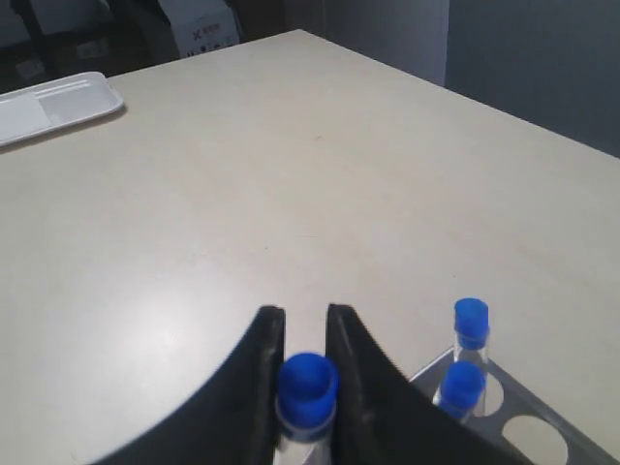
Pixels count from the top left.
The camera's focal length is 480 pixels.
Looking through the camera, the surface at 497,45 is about 38 inches away.
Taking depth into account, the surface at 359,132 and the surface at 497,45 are 22 inches apart.
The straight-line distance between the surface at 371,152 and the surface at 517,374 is 11 inches.
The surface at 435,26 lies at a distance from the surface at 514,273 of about 36 inches.
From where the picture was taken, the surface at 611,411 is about 10 inches away.
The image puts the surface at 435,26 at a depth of 44 inches.
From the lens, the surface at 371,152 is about 20 inches away.
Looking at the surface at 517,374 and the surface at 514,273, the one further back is the surface at 514,273.
